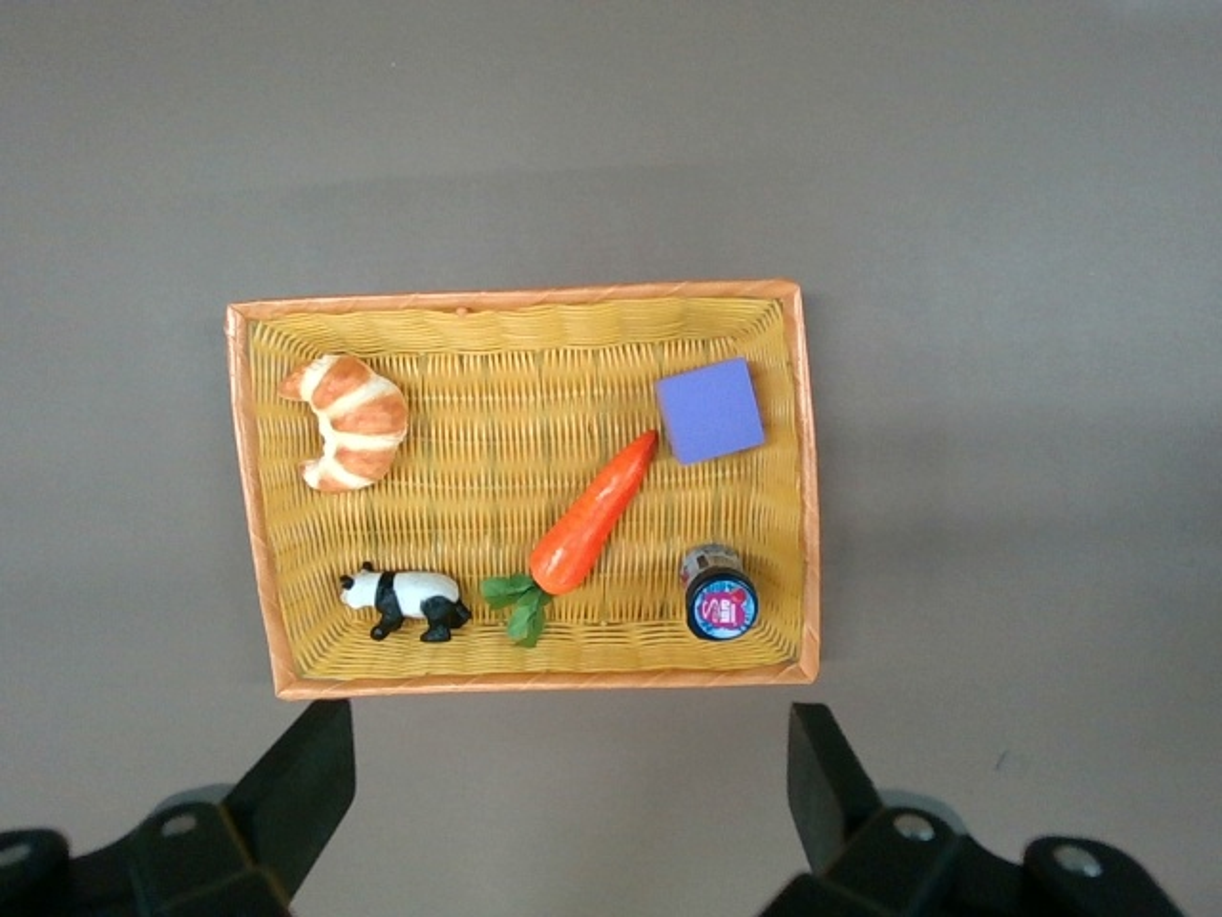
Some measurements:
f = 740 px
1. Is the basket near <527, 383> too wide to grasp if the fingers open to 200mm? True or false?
True.
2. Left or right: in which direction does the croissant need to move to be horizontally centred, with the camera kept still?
right
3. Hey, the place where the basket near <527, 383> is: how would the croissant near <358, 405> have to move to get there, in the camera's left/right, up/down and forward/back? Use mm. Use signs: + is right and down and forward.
+114, -21, +47
